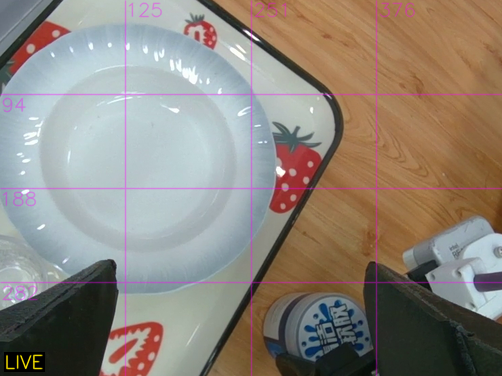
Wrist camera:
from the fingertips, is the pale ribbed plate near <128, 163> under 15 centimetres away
No
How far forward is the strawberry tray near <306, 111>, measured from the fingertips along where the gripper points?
Approx. 26.5 centimetres
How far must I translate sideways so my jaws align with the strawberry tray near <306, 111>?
Right 5.9 centimetres
